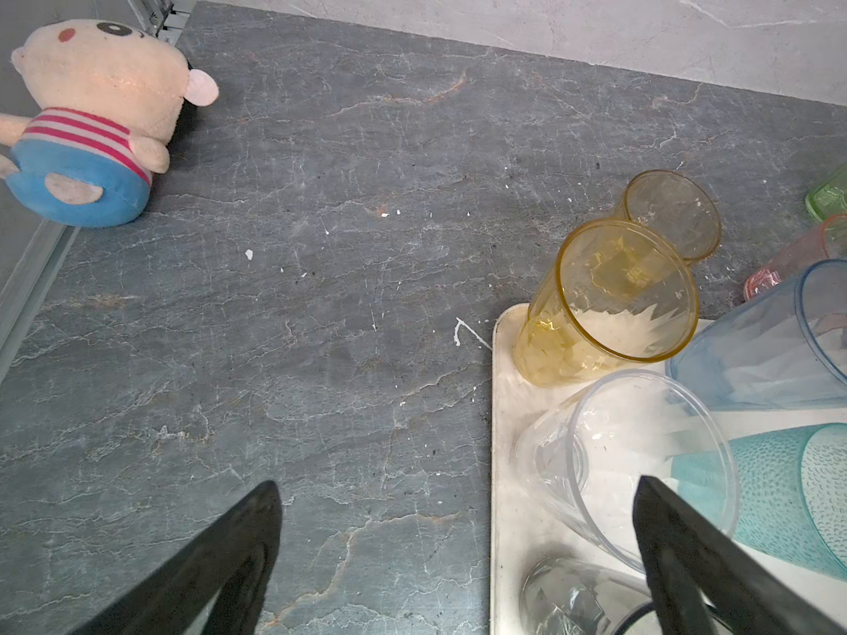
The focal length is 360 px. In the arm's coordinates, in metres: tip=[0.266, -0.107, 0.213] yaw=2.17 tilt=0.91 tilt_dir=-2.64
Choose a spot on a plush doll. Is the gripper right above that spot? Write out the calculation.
Plush doll: at (111, 82)
Going straight down, the gripper lands at: (421, 490)
Offset right in the picture ≈ -0.265 m
Offset up in the picture ≈ 0.279 m
Picture right, in the arm's axes = (cos(yaw), sin(yaw)) = (cos(2.17), sin(2.17)) = (-0.564, 0.826)
Picture up, in the arm's axes = (-sin(yaw), cos(yaw)) = (-0.826, -0.564)
Move = offset right × picture right + offset up × picture up = -0.265 × (-0.564, 0.826) + 0.279 × (-0.826, -0.564) = (-0.081, -0.376) m
Goal = tip + move = (0.266, -0.107) + (-0.081, -0.376) = (0.185, -0.483) m
Length of the move = √((-0.081)² + (-0.376)²) = 0.385 m
Lined up (within 0.02 m)? 0.385 ≥ 0.02, so no
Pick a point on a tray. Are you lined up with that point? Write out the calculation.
Tray: at (531, 536)
Going straight down, the gripper lands at: (421, 490)
Offset right in the picture ≈ 0.085 m
Offset up in the picture ≈ -0.030 m
Picture right, in the arm's axes = (cos(yaw), sin(yaw)) = (cos(2.17), sin(2.17)) = (-0.564, 0.826)
Picture up, in the arm's axes = (-sin(yaw), cos(yaw)) = (-0.826, -0.564)
Move = offset right × picture right + offset up × picture up = 0.085 × (-0.564, 0.826) + (-0.030) × (-0.826, -0.564) = (-0.023, 0.087) m
Goal = tip + move = (0.266, -0.107) + (-0.023, 0.087) = (0.243, -0.020) m
Length of the move = √((-0.023)² + 0.087²) = 0.090 m
Lined up (within 0.02 m)? 0.090 ≥ 0.02, so no
